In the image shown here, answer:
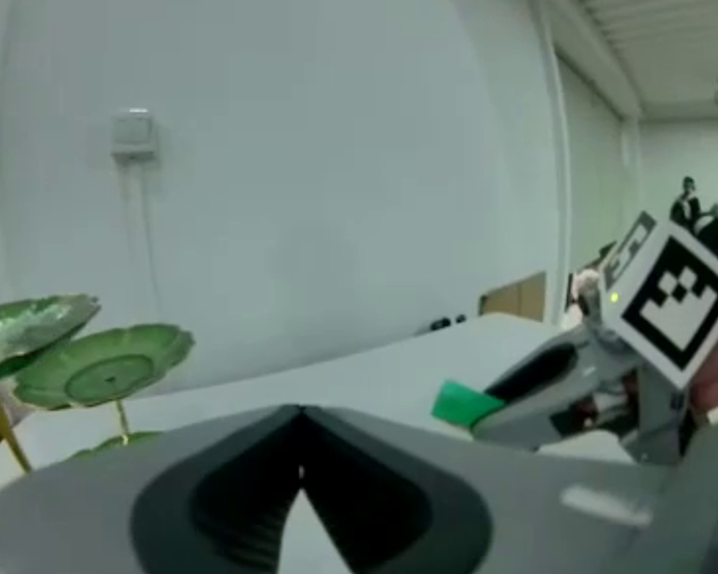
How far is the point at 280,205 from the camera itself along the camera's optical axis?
0.617 m

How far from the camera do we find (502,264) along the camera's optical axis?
120.7cm

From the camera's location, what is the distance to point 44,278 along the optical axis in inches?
14.11

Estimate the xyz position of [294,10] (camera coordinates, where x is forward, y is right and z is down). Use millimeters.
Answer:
(535, -123, -668)

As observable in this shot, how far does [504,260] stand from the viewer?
1212mm

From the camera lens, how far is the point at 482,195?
105.4 centimetres

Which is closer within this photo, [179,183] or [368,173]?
[179,183]

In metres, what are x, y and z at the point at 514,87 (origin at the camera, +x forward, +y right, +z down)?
(1.138, 0.736, -0.860)

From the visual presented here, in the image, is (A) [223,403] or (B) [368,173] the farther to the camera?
(B) [368,173]

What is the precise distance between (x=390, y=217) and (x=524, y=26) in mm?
1492

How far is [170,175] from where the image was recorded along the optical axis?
473mm

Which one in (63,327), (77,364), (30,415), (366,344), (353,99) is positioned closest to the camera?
(63,327)

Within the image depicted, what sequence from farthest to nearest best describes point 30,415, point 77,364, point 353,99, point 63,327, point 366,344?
point 366,344, point 353,99, point 30,415, point 77,364, point 63,327

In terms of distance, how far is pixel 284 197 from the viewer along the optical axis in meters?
0.619

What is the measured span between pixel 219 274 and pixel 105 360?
1.049 feet

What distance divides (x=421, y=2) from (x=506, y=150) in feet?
2.119

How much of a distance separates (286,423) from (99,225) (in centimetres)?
57.2

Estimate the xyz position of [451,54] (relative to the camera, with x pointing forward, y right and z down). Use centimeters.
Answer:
(86.5, 35.8, -78.8)

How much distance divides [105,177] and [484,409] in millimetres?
660

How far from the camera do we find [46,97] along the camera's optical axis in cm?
28.9

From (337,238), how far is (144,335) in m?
0.494

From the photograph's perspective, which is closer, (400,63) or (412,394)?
(412,394)

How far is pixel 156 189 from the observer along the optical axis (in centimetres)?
46.3
